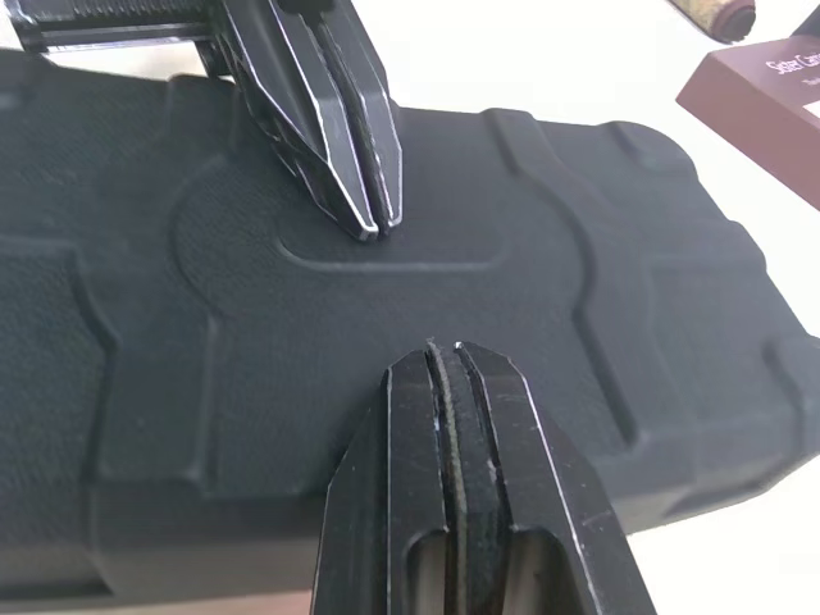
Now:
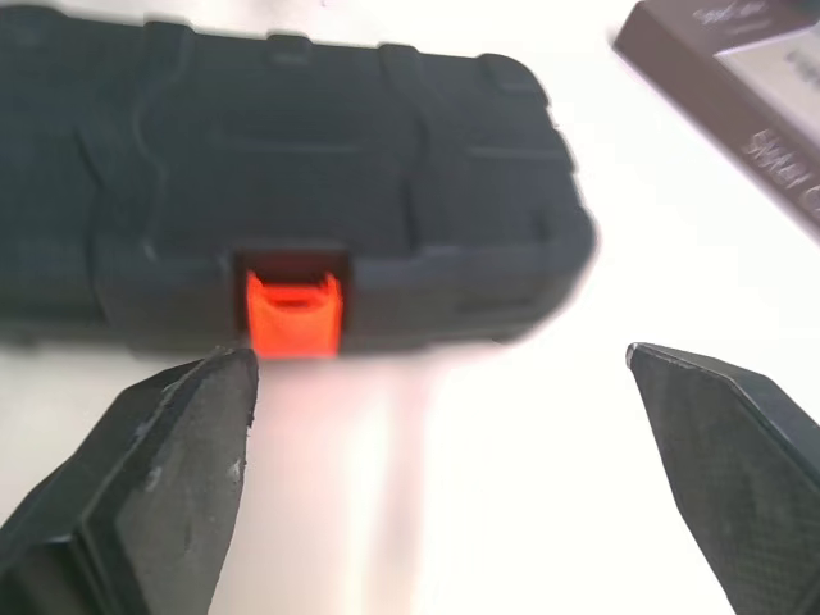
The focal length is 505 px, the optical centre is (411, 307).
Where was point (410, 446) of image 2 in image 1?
out of view
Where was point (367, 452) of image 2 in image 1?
out of view
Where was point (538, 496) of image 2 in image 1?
out of view
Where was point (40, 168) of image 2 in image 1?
out of view
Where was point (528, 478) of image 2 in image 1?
out of view
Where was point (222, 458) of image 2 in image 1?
on the gripper
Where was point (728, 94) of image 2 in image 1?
out of view
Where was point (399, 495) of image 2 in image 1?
out of view
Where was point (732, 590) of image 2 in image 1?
on the gripper
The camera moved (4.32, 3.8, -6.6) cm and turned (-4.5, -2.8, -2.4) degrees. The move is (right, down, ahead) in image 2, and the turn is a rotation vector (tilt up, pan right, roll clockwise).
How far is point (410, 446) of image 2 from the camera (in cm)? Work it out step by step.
Match in image 1: out of view, so can't triangulate
Depth by eye ≈ 19.0 cm
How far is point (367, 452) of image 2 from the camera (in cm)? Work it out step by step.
Match in image 1: out of view, so can't triangulate
Depth by eye ≈ 18.6 cm
